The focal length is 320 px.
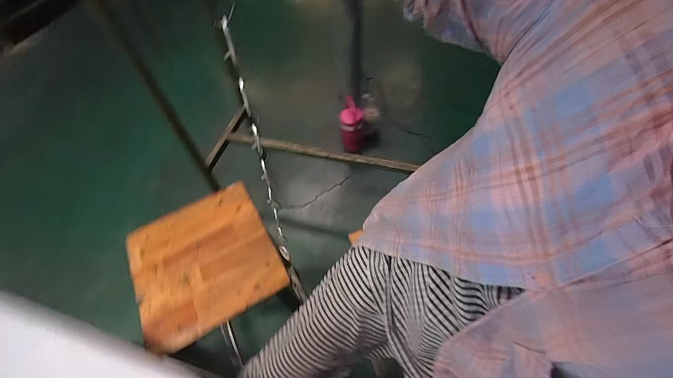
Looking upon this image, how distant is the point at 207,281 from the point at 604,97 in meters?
0.679

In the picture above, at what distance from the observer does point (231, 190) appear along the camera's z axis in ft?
2.632

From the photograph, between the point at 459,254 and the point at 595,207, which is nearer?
the point at 595,207

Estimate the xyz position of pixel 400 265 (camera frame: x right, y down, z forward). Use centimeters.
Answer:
(9.1, 10.9, 45.9)

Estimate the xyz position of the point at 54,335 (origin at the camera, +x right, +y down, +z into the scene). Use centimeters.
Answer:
(-40.7, 21.1, 46.7)

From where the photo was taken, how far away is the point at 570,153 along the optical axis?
0.205m

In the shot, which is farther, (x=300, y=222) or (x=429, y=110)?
(x=429, y=110)

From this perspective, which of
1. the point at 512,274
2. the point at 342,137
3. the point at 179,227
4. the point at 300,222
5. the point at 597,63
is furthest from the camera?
the point at 342,137

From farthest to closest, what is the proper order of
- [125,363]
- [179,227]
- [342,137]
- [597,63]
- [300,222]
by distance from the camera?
[342,137] → [300,222] → [179,227] → [125,363] → [597,63]

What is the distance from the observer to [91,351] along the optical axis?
17.87 inches

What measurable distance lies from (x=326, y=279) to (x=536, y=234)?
39.9 centimetres

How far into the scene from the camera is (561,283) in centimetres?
23.1

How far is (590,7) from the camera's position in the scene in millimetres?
185

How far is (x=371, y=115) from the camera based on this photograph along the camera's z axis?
5.269ft

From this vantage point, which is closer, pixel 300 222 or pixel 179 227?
pixel 179 227

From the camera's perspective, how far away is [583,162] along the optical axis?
0.657 ft

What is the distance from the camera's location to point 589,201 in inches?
8.20

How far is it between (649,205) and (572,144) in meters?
0.051

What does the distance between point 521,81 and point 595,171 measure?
77 millimetres

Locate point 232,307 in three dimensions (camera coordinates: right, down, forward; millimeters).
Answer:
(-202, 231, 631)

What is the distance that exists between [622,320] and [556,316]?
0.044m

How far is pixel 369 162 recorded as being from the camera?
1213 millimetres

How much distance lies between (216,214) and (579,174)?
0.712 meters
